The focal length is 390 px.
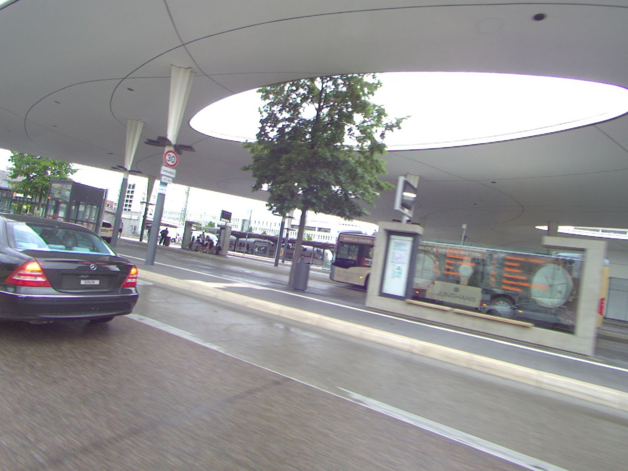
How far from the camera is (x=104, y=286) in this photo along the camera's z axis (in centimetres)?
460

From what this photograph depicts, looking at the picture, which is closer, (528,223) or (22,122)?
(22,122)

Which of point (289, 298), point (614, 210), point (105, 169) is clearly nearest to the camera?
point (289, 298)

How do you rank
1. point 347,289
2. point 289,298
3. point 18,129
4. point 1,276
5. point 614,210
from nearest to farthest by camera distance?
point 1,276, point 289,298, point 347,289, point 614,210, point 18,129

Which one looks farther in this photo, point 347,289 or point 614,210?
point 614,210

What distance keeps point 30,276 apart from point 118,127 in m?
22.8

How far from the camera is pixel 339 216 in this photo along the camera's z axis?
53.7 feet

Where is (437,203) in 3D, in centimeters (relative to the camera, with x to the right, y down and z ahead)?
(950, -239, 2989)

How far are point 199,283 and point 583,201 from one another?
889 inches

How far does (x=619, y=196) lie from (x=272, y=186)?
1887 cm

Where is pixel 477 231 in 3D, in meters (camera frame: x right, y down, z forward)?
(17.11, -0.35, 40.45)

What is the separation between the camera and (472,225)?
37237 mm

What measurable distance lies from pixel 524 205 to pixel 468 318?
64.0ft

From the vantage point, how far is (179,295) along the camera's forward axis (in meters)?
9.45

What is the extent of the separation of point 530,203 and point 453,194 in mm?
4733

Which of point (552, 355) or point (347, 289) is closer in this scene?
point (552, 355)

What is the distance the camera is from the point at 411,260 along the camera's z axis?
11246 mm

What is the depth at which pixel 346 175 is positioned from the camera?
45.0ft

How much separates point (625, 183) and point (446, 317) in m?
14.8

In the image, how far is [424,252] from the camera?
59.9 ft

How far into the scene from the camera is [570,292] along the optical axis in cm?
1496

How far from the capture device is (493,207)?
2827 centimetres

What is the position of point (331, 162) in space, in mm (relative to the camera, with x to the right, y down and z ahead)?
(625, -2504, 13850)
